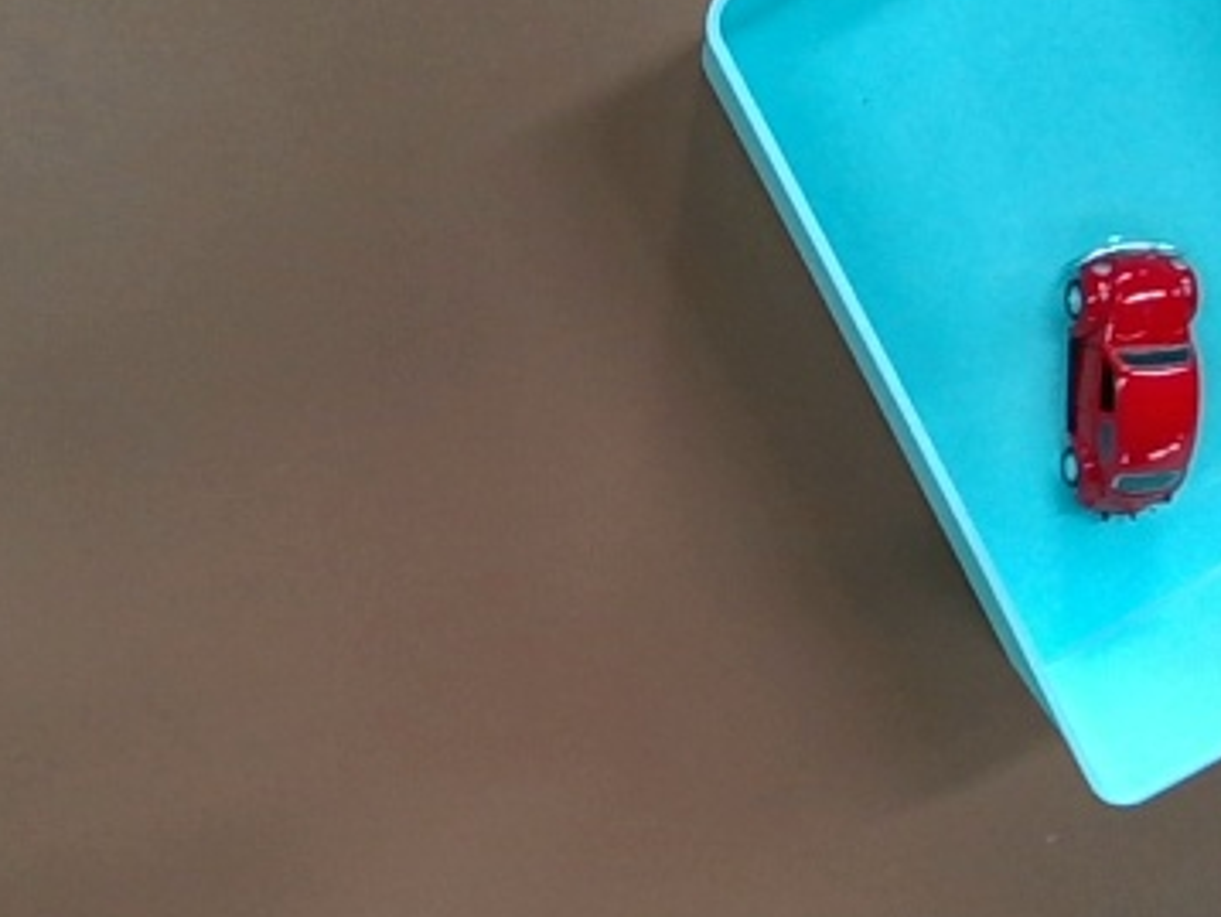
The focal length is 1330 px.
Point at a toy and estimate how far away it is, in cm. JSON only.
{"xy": [1134, 288], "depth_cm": 50.4}
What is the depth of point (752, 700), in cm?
56.7
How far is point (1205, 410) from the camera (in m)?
0.546
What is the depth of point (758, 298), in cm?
52.3
